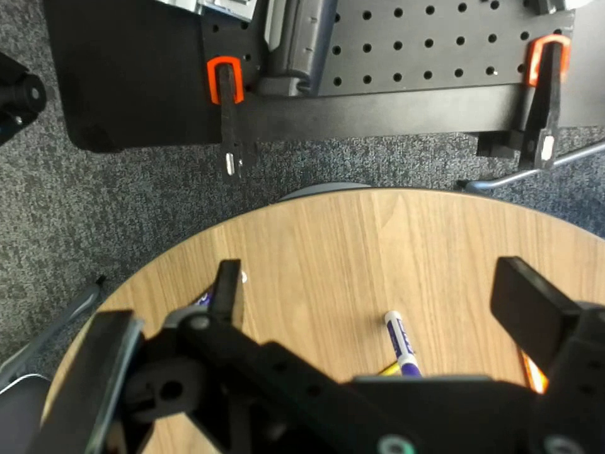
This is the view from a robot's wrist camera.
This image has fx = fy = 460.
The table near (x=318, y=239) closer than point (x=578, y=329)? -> nope
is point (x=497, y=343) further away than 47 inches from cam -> nope
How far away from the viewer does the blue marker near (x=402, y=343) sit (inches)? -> Looks like 18.5 inches.
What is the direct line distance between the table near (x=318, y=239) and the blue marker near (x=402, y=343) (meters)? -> I'd say 0.138 meters.
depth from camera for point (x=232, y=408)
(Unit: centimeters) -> 9.7 centimeters from the camera.
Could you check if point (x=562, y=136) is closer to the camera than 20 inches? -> nope
